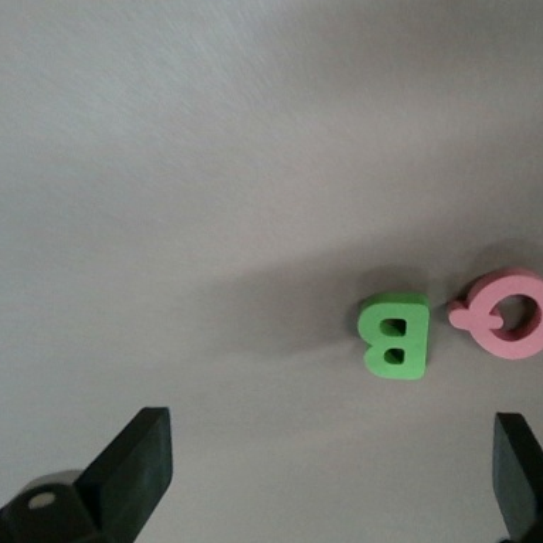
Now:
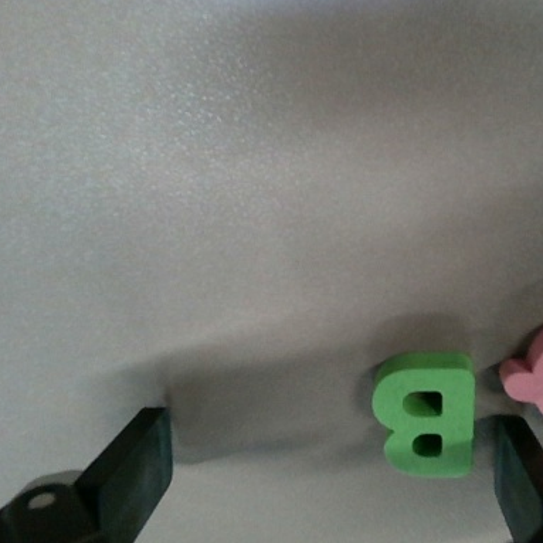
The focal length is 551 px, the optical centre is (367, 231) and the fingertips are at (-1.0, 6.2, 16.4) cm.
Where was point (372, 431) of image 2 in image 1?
[355, 345]
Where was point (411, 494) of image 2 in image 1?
[380, 388]
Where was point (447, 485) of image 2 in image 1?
[405, 384]
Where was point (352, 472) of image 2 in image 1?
[339, 373]
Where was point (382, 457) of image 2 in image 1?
[361, 362]
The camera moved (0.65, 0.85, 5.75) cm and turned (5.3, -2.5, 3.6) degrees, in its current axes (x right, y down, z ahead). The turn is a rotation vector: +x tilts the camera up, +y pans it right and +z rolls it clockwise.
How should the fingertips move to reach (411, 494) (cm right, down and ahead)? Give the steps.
Same point in image 1: (380, 388)
Lens distortion: small
Without the rotation = (380, 388) rotated by (-5.3, 2.5, -3.6) degrees = (417, 443)
Disparity in y = 443 - 494 = -51 px
Pixels from centre = 443 - 231 = 212 px
Depth = (focal length * move down - pixels from centre * move ahead) / disparity = (551 * 0.85 - 212 * 5.75) / (-51) = (468.35 - 1219) / (-51) = -750.65 / (-51) = 14.7 cm
Right of the camera = (x - centre x) * depth / focal length = (411 - 367) * 14.7 / 551 = 1.2 cm
Down from the camera = (y - centre y) * depth / focal length = (494 - 231) * 14.7 / 551 = 7.0 cm
Offset = (right, down, depth) - fingertips = (1.2, 7.0, 14.7) - (-1.0, 6.2, 16.4) = (2.2, 0.8, -1.7) cm
Is that point where the fingertips would close? maybe
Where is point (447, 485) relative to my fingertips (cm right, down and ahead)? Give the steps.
Same point in image 1: (405, 384)
Lens distortion: small
Without the rotation = (405, 384) rotated by (-5.3, 2.5, -3.6) degrees = (442, 438)
Disparity in y = 438 - 485 = -47 px
Pixels from centre = 438 - 231 = 207 px
Depth = (focal length * move down - pixels from centre * move ahead) / disparity = (551 * 0.85 - 207 * 5.75) / (-47) = (468.35 - 1190.25) / (-47) = -721.9 / (-47) = 15.4 cm
Right of the camera = (x - centre x) * depth / focal length = (447 - 367) * 15.4 / 551 = 2.2 cm
Down from the camera = (y - centre y) * depth / focal length = (485 - 231) * 15.4 / 551 = 7.1 cm
Offset = (right, down, depth) - fingertips = (2.2, 7.1, 15.4) - (-1.0, 6.2, 16.4) = (3.2, 0.9, -1.0) cm
Is that point where the fingertips would close? maybe
